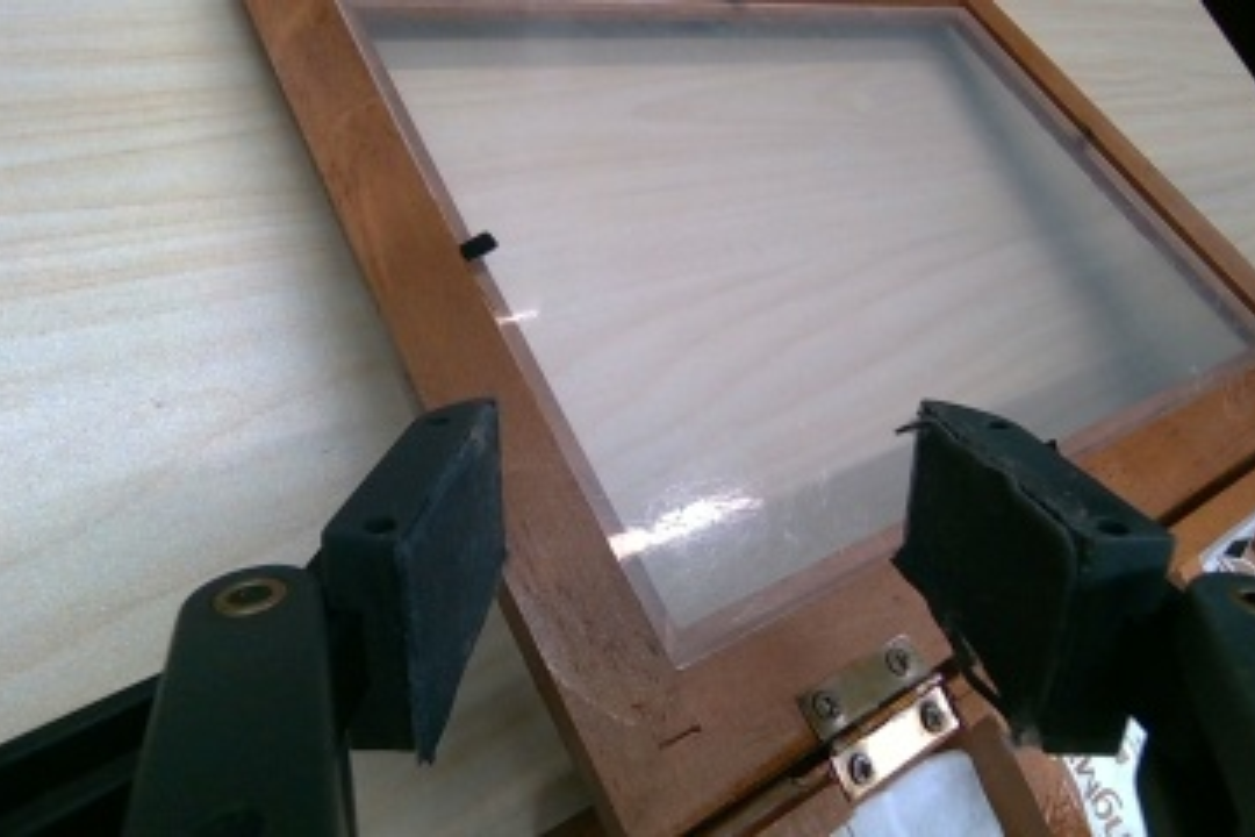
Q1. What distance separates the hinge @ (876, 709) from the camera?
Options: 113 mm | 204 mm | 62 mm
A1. 113 mm

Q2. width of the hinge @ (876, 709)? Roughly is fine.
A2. 15 mm

